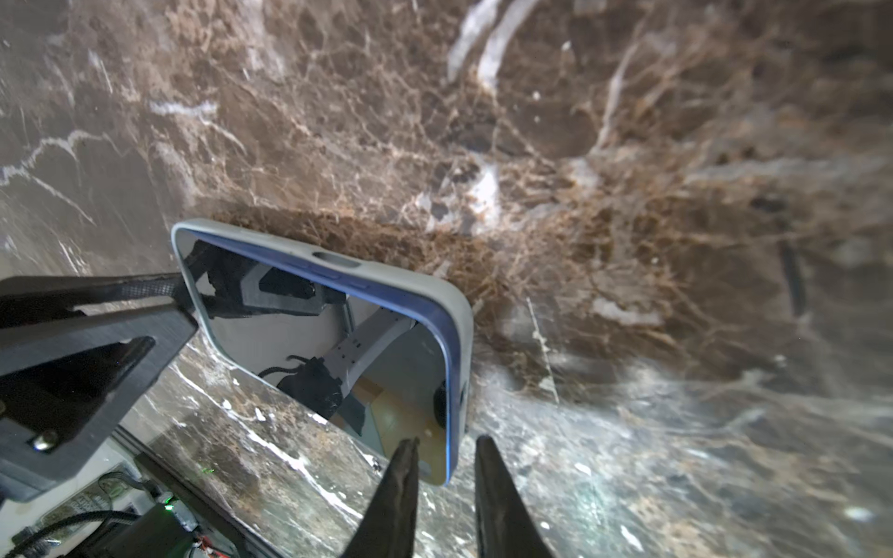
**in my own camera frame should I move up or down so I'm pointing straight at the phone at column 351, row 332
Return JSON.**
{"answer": "up"}

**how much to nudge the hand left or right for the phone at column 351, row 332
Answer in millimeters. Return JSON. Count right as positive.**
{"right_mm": -33}

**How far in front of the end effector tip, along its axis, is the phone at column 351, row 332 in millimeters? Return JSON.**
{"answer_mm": 33}

